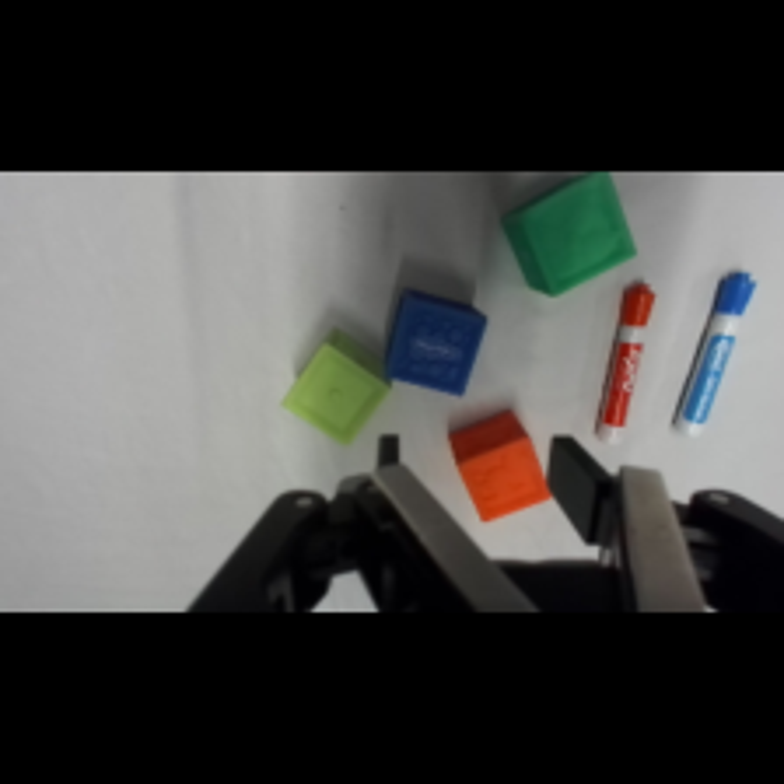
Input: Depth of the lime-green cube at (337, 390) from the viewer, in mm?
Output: approximately 292 mm
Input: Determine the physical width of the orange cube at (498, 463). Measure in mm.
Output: approximately 56 mm
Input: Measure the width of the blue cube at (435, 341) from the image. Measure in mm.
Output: approximately 58 mm
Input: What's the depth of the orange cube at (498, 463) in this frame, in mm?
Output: approximately 312 mm
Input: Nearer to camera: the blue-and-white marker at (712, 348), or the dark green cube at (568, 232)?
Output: the dark green cube
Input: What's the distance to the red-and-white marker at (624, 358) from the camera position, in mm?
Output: approximately 324 mm
